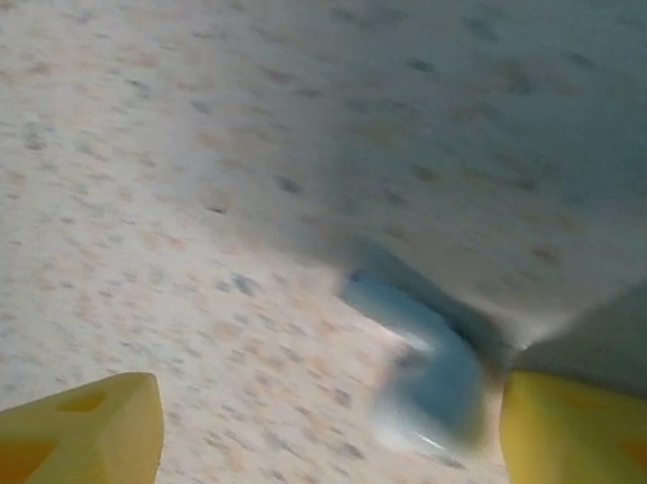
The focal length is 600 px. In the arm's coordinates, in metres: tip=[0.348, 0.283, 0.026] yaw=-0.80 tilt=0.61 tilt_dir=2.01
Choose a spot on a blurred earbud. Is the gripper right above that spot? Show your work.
Blurred earbud: pixel (423, 369)
Spot straight below the gripper: (380, 353)
Gap right in the image ≈ 0.011 m
Gap up in the image ≈ 0.002 m
Image right, in the arm's axes = (cos(yaw), sin(yaw)) = (cos(-0.80), sin(-0.80)) = (0.697, -0.717)
Image up, in the arm's axes = (-sin(yaw), cos(yaw)) = (0.717, 0.697)
Move = gap right × image right + gap up × image up = 0.011 × (0.697, -0.717) + 0.002 × (0.717, 0.697) = (0.009, -0.006) m
New position = tip + move = (0.348, 0.283) + (0.009, -0.006) = (0.357, 0.277) m
Distance to move = √(0.009² + (-0.006)²) = 0.011 m
Lined up (within 0.02 m)? 0.011 < 0.02, so yes
